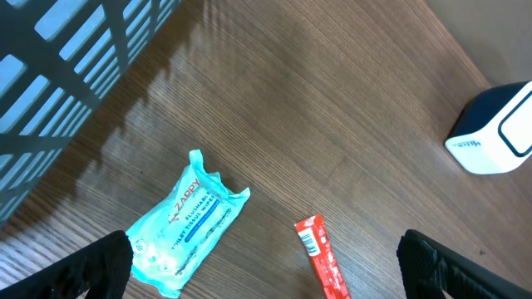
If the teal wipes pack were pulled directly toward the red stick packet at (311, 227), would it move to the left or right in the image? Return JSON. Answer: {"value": "right"}
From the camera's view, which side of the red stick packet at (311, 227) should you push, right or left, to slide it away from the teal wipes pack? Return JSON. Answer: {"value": "left"}
